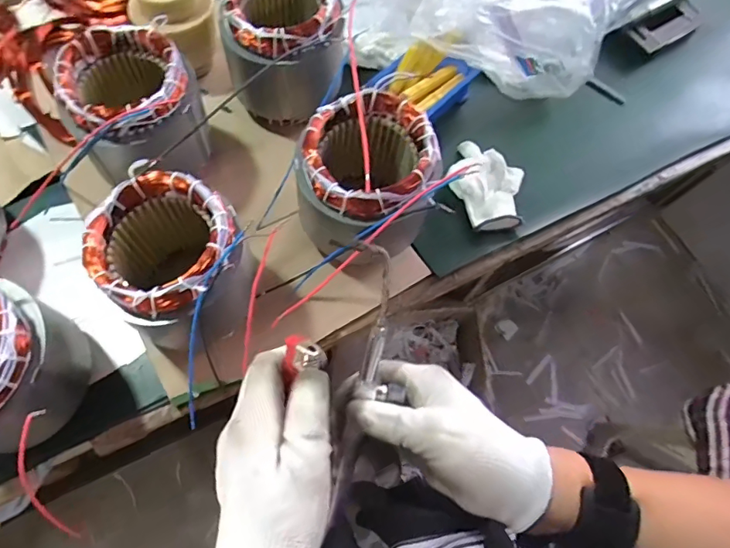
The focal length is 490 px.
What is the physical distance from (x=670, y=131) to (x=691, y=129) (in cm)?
3.0

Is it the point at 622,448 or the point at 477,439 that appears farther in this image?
the point at 622,448

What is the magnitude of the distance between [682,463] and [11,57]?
173.2 cm

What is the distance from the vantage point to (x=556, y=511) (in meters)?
0.286

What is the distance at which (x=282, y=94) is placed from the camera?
2.134 ft

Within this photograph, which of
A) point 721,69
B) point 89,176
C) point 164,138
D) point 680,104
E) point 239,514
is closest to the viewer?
point 239,514

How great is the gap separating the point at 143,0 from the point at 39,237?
0.342 m

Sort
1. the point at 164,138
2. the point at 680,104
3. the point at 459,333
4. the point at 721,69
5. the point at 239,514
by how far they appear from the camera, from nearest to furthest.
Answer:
the point at 239,514 < the point at 164,138 < the point at 680,104 < the point at 721,69 < the point at 459,333

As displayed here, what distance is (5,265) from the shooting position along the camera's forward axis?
0.577 metres

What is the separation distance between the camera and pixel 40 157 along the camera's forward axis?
0.642 metres

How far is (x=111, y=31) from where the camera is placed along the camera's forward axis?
0.541 metres

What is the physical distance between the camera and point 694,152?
31.34 inches

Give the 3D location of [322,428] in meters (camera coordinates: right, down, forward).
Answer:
(-0.022, 0.077, 0.244)

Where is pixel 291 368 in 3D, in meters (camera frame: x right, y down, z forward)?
(-0.041, 0.052, 0.266)

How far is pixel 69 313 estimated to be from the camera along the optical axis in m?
0.572

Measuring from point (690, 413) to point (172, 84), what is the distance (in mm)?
1116

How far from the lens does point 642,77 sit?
794mm

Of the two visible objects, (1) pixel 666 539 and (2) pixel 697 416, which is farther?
(2) pixel 697 416

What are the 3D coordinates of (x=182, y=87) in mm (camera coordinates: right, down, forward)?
(-204, -209, 529)

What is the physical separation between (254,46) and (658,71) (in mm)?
603

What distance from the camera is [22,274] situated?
0.580 m

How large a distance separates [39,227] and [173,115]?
0.831 ft

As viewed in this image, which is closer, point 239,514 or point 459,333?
point 239,514
